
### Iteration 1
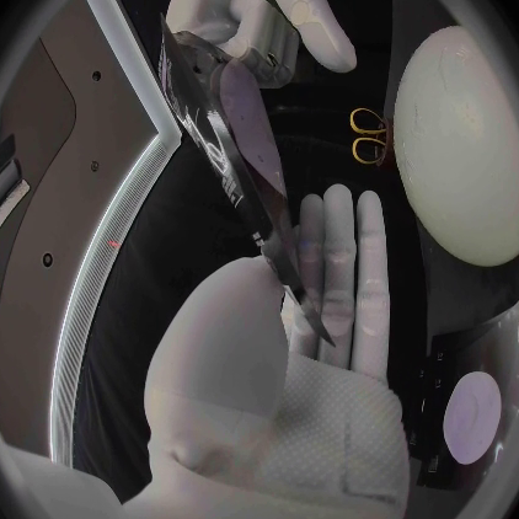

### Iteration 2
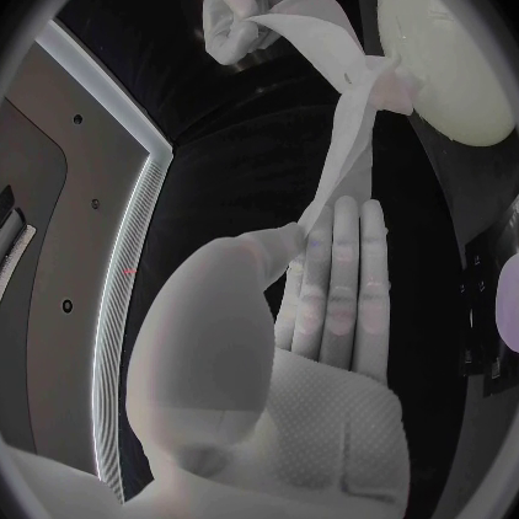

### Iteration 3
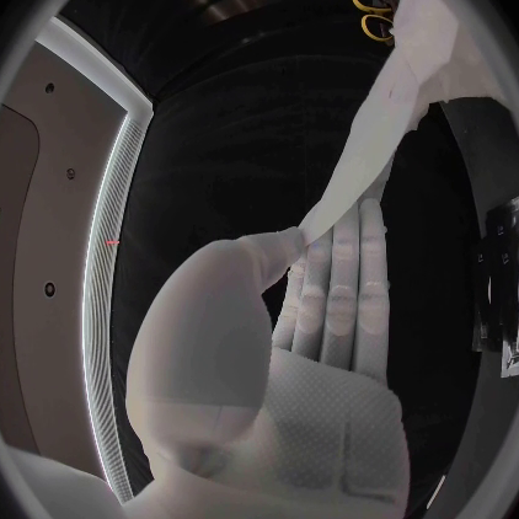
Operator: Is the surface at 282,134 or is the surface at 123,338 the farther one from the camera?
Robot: the surface at 123,338
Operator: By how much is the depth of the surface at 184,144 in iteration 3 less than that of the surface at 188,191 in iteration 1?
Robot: 19.5 centimeters
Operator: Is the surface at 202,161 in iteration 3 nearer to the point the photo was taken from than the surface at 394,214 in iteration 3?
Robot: no
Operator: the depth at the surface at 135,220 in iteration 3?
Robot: 96.3 centimeters
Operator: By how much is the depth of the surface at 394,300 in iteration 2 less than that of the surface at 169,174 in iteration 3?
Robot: 41.4 centimeters
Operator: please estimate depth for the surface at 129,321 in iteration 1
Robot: 80.7 centimeters
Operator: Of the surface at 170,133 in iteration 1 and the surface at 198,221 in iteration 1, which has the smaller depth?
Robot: the surface at 198,221 in iteration 1
